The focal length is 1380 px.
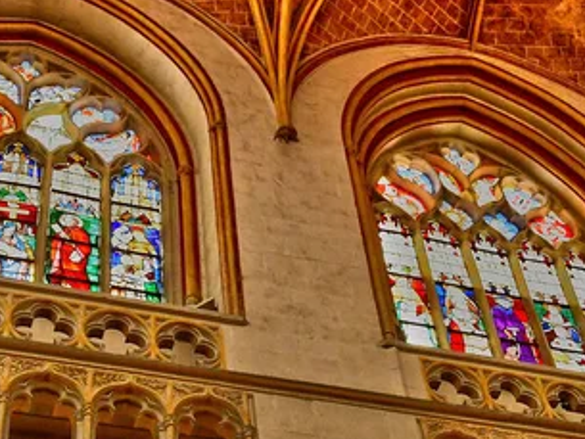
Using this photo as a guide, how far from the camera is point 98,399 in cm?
932

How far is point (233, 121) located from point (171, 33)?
1.56 meters

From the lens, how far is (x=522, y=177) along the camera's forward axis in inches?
585

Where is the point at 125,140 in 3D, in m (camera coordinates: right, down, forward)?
(-1.61, -0.76, 13.45)

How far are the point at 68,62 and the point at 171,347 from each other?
15.5 ft

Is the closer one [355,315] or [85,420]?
[85,420]

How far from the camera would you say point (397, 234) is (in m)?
13.3

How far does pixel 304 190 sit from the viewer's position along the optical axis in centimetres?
1217

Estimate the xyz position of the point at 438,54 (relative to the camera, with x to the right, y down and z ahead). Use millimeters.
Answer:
(1599, -1808, 15174)

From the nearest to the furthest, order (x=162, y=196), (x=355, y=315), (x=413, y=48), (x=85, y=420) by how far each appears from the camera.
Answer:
(x=85, y=420) < (x=355, y=315) < (x=162, y=196) < (x=413, y=48)

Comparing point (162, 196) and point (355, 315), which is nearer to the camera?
point (355, 315)

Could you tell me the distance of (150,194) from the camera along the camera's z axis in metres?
12.9

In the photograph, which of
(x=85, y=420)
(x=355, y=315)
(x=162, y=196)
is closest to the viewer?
(x=85, y=420)

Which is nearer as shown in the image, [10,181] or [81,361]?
[81,361]

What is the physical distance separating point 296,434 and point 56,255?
311 centimetres

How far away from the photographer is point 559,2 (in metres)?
15.7

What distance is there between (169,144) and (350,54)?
2.39 m

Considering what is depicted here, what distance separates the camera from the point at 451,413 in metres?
10.1

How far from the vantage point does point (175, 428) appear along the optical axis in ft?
30.5

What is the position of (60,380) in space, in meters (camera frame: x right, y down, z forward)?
(-1.56, 1.08, 9.36)

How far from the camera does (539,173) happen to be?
1484cm

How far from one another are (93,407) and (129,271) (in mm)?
2586

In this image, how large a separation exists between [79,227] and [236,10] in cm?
355
